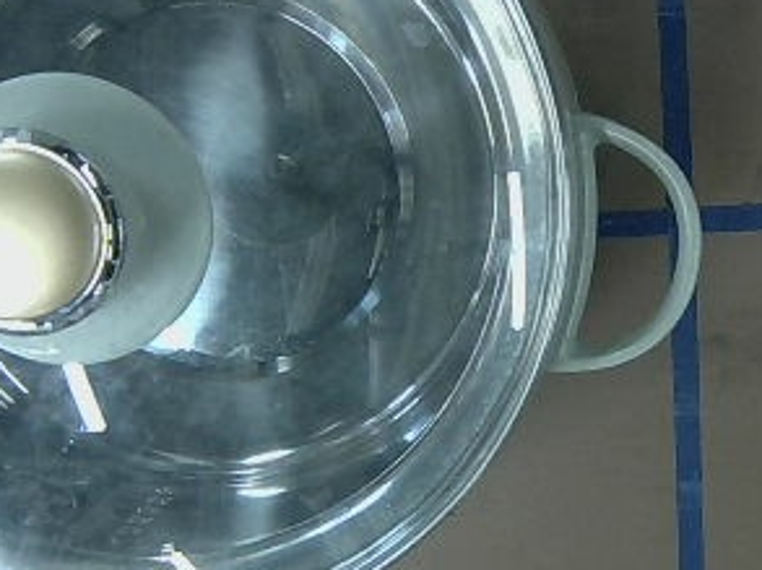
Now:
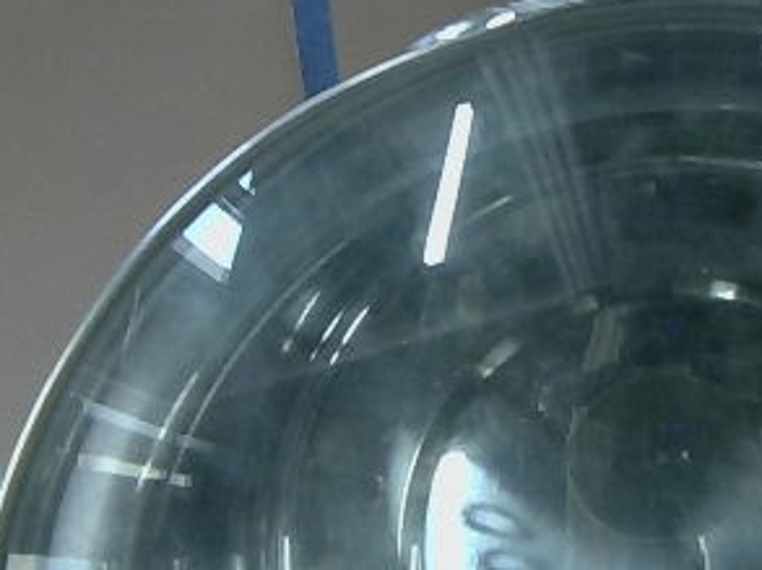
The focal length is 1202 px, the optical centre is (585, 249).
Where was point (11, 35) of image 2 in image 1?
out of view
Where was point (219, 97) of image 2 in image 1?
out of view
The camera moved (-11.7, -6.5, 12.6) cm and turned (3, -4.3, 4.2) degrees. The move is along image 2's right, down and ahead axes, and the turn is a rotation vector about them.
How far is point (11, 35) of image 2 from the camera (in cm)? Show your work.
Match in image 1: out of view, so can't triangulate
Depth by eye: about 33.1 cm
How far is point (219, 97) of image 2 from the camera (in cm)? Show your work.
Match in image 1: out of view, so can't triangulate
Depth by eye: about 32.9 cm
